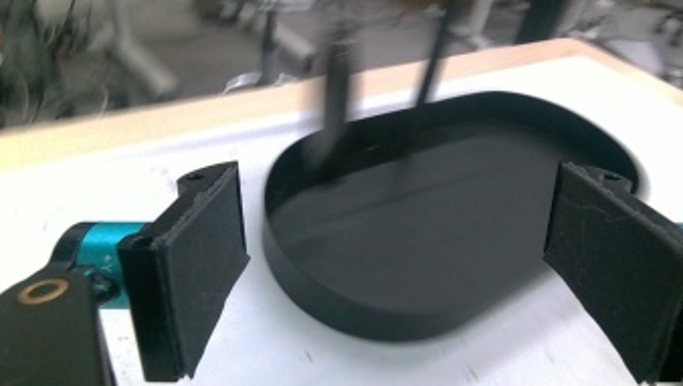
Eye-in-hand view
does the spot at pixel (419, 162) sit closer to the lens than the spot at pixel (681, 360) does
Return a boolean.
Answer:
False
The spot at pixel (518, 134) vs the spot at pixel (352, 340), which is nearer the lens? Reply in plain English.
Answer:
Of the spot at pixel (518, 134) and the spot at pixel (352, 340), the shallower in depth is the spot at pixel (352, 340).
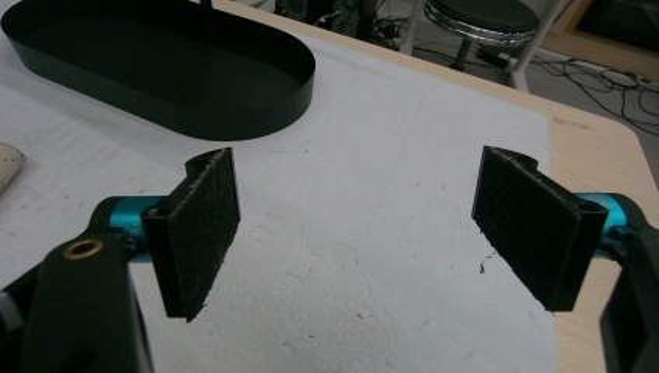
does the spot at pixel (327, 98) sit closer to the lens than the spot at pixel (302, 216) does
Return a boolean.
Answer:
False
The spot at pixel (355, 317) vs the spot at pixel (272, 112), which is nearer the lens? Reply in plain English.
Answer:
Of the spot at pixel (355, 317) and the spot at pixel (272, 112), the shallower in depth is the spot at pixel (355, 317).
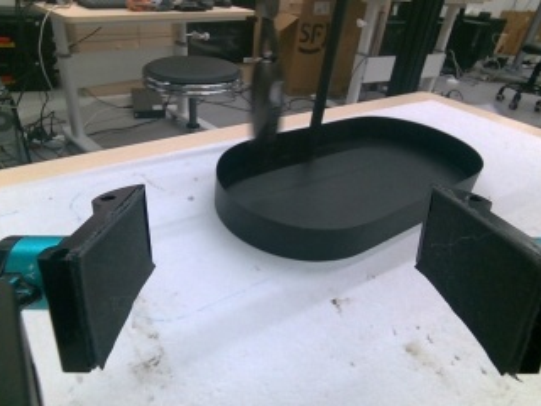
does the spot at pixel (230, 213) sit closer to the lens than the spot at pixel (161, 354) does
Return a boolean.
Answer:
False
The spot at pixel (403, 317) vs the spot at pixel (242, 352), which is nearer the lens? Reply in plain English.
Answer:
Of the spot at pixel (403, 317) and the spot at pixel (242, 352), the shallower in depth is the spot at pixel (242, 352).
